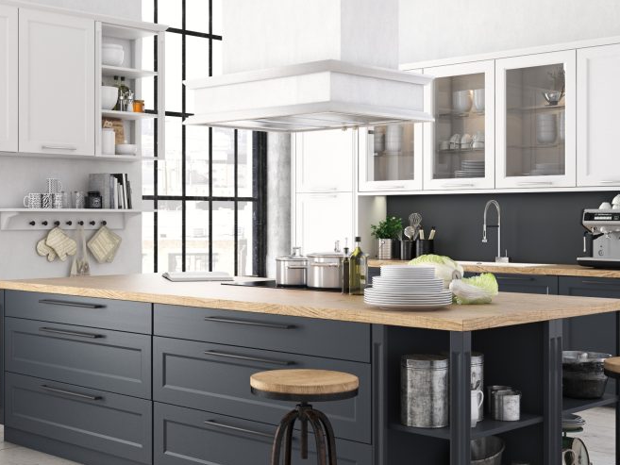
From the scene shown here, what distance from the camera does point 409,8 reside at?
8274mm

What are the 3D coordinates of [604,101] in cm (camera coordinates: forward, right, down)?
(661, 184, -83)

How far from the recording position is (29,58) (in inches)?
238

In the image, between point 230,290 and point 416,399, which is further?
point 230,290

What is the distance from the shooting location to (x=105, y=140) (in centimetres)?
653

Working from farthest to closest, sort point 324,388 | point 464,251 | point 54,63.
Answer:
1. point 464,251
2. point 54,63
3. point 324,388

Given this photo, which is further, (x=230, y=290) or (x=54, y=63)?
(x=54, y=63)

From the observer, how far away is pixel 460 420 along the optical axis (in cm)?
334

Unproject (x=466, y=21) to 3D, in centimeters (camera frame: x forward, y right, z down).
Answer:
(791, 119, -162)

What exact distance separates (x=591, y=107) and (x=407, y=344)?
3.62 metres

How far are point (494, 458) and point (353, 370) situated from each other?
60 cm

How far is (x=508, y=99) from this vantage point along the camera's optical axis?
7.11 meters

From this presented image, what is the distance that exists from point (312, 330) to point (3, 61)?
319cm

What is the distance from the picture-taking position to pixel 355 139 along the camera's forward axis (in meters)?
7.85

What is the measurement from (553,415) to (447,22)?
4903mm

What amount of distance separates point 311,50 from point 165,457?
179cm

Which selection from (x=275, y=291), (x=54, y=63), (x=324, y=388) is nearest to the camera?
(x=324, y=388)

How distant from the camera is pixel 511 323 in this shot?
3556mm

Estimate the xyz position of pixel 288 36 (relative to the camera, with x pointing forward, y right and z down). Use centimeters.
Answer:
(423, -9, -82)

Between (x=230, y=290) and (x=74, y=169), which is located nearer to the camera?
(x=230, y=290)

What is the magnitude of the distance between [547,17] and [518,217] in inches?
57.3

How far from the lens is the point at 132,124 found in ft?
22.9

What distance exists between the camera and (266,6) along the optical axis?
14.1 feet
